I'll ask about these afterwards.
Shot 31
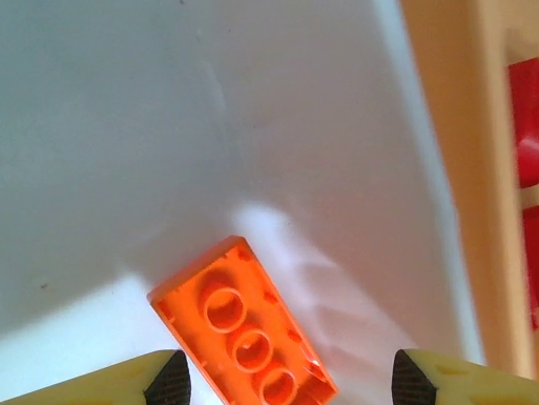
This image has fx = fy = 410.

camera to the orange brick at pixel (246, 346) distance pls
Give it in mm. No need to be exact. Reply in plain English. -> Estimated at 124mm.
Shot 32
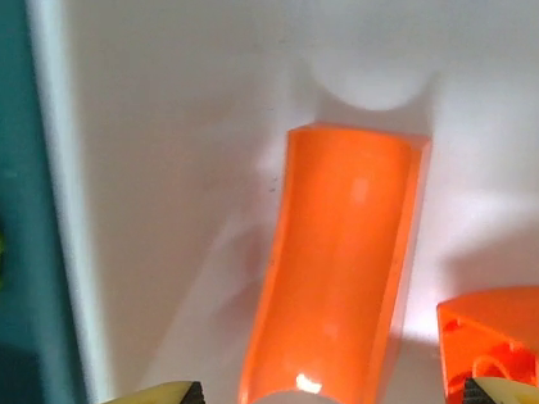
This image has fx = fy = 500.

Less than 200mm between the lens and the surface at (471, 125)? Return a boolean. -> True
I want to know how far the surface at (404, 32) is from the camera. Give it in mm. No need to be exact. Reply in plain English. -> Approximately 118mm.
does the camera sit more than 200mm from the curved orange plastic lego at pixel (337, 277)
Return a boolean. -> False
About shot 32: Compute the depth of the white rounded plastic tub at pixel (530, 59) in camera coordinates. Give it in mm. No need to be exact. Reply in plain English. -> I'd say 108mm.
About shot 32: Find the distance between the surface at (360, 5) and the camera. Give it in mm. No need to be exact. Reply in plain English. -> The depth is 120mm.
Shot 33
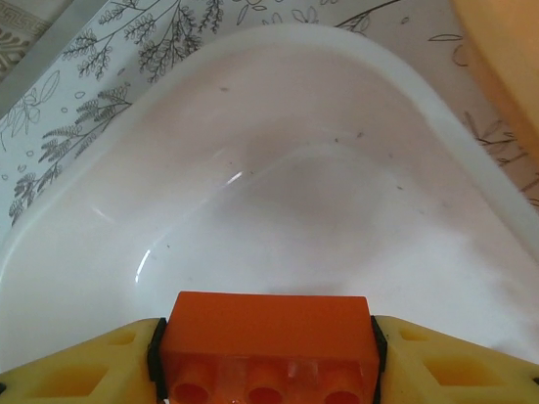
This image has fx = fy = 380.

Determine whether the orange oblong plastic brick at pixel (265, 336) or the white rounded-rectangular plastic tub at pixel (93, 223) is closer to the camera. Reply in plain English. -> The nearer one is the orange oblong plastic brick.
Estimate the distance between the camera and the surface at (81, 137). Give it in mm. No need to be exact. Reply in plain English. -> I'd estimate 199mm.
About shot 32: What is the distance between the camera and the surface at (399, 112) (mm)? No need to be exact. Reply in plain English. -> Its depth is about 122mm.
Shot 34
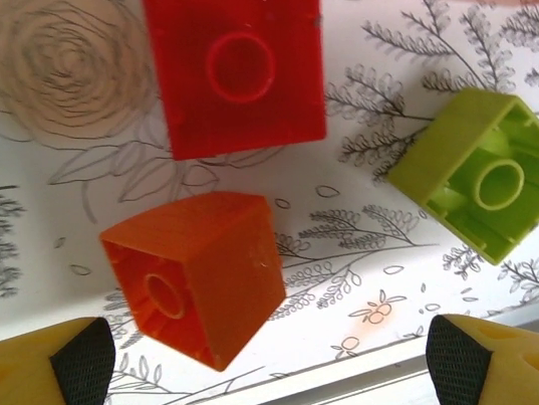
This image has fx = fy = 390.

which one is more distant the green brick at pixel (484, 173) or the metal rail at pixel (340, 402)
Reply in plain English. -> The metal rail sits farther back.
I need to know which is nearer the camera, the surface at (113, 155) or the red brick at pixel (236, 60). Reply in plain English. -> Closer: the red brick at pixel (236, 60)
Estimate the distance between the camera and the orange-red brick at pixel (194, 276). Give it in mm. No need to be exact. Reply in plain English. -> 79mm or so.
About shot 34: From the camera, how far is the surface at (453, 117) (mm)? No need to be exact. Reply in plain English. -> 99mm from the camera.
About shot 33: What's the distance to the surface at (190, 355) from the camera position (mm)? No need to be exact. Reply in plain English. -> Around 80mm.
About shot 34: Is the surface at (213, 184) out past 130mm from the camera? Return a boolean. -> False
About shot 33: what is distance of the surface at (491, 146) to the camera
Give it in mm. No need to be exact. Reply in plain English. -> It's about 131mm away.
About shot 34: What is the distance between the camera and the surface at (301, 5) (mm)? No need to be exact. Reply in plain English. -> Around 69mm.
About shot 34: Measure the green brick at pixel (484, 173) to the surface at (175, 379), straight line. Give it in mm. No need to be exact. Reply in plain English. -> My estimate is 111mm.
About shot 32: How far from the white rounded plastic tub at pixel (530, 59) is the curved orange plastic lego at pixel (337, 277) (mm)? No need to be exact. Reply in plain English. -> Close to 67mm.
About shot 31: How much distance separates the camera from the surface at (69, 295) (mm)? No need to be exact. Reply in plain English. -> Around 111mm.
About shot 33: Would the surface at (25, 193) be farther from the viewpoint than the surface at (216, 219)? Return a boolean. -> True
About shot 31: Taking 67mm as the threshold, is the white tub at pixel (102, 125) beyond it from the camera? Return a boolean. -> True
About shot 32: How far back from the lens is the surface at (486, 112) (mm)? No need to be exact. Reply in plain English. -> It's about 115mm away.
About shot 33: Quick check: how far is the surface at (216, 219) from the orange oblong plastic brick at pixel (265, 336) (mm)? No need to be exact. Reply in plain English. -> approx 85mm
